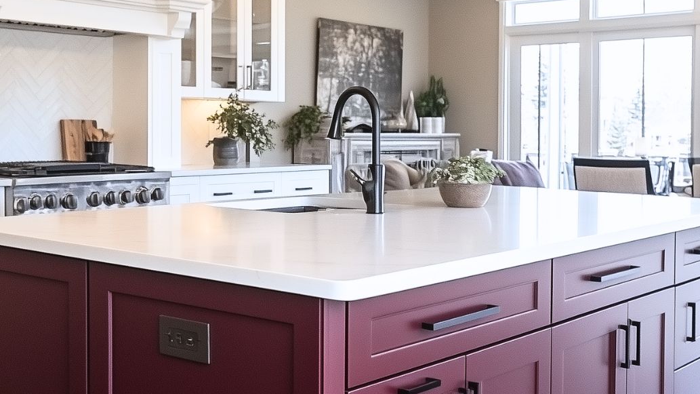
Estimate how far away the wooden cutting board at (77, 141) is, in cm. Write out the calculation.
Opposite edges: (78, 119), (78, 161)
Actual size ≈ 25.2 cm
Size in pixels = 161 − 119 = 42 px
Focal length ≈ 930 px
Distance = focal length × actual size / size in pixels = 930 × 25.2 / 42 = 558.0 cm
